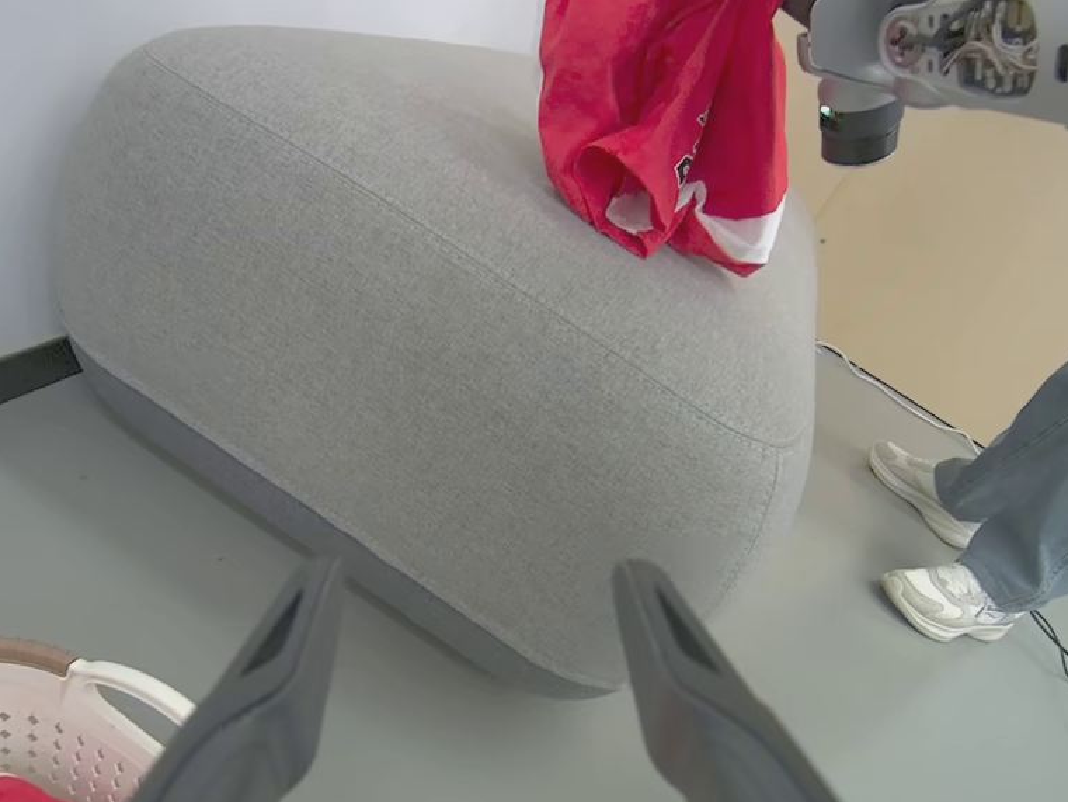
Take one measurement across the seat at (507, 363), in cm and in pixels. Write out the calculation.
True size ≈ 52.5 cm
Edge pixels: (78, 126), (790, 520)
Size in pixels = sqrt((790 - 78)^2 + (520 - 126)^2) = 814 px
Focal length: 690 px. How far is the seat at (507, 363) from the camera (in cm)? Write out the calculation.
Distance from the camera = focal length * true size / size in pixels = 690 * 52.5 / 814 = 44.5 cm
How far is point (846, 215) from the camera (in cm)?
150.8
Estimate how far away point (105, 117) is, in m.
0.437
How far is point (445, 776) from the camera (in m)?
0.517
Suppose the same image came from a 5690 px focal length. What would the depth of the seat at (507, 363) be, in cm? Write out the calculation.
Distance from the camera = focal length * true size / size in pixels = 5690 * 52.5 / 814 = 367.0 cm
